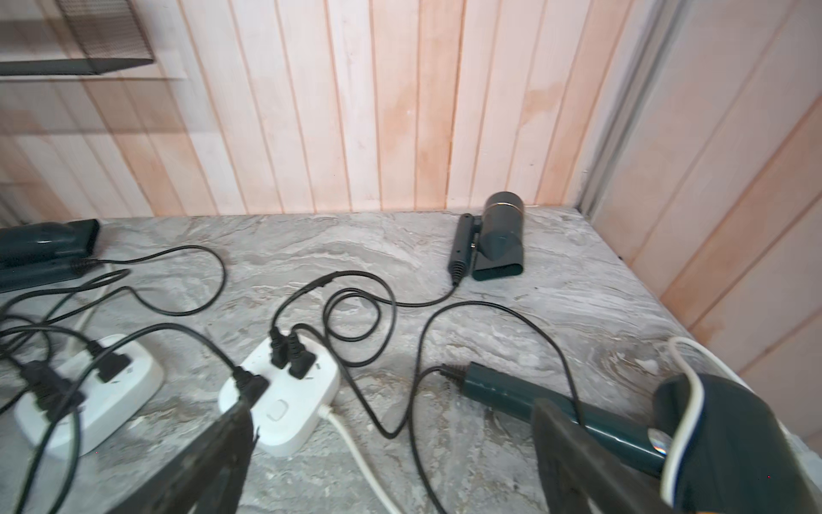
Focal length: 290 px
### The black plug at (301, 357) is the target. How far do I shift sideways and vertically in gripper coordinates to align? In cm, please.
Left: 9.7 cm / down: 13.3 cm.

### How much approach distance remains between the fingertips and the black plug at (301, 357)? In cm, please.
Approximately 15.6 cm.

